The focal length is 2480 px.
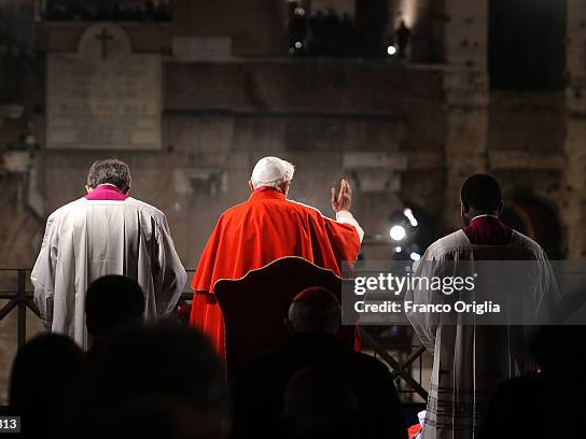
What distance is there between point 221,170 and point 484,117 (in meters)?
3.95

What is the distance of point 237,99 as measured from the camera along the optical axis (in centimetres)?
3506

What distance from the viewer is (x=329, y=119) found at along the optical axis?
115 feet

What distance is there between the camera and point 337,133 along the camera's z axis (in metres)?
35.0

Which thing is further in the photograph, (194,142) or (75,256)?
(194,142)

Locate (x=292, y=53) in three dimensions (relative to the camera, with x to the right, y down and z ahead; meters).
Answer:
(-0.01, -2.36, 35.13)

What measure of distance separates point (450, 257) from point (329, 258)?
1.53m

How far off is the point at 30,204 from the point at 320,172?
13.4 ft

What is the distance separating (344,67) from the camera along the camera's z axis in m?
35.0

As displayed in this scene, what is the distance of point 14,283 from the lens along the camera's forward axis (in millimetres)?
34046

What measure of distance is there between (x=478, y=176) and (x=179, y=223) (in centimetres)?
2292

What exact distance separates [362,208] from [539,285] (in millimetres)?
22443

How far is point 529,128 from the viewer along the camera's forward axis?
117 ft

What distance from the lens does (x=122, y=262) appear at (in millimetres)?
13723

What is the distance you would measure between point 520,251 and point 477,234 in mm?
243

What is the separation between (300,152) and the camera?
3500cm

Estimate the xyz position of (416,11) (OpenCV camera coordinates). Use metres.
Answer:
(1.78, -3.01, 35.82)

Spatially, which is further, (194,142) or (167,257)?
(194,142)

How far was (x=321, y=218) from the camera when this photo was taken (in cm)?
1380

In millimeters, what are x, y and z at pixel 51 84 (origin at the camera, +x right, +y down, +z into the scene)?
(-3380, -1890, 34642)

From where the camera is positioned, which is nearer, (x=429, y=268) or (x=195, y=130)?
(x=429, y=268)
